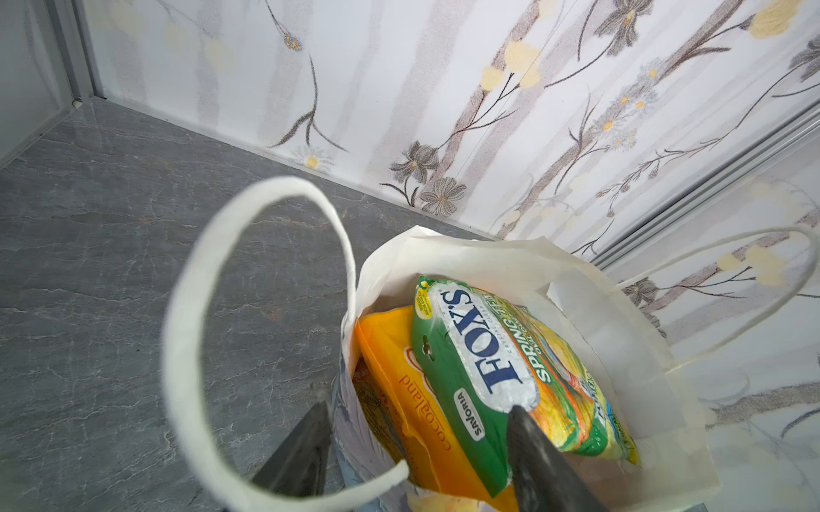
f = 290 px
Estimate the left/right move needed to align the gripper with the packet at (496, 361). Right 0.043 m.
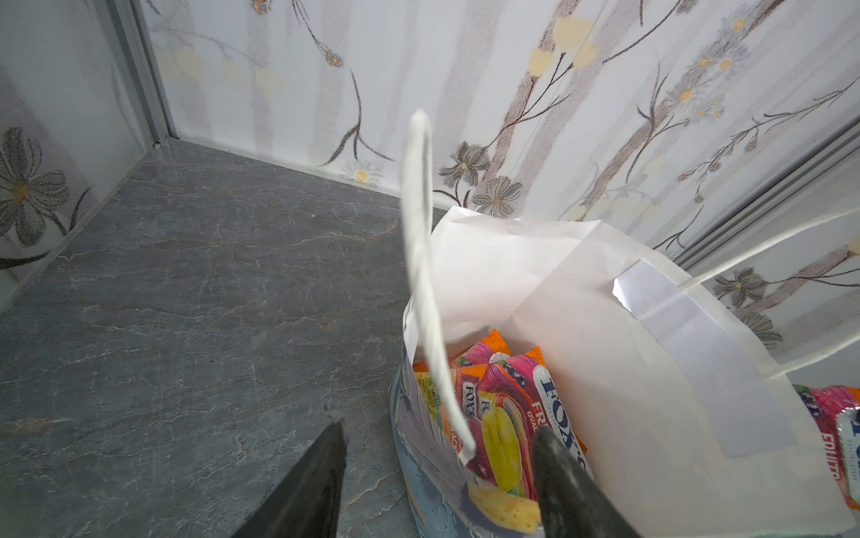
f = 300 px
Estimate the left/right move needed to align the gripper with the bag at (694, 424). Right 0.178 m.
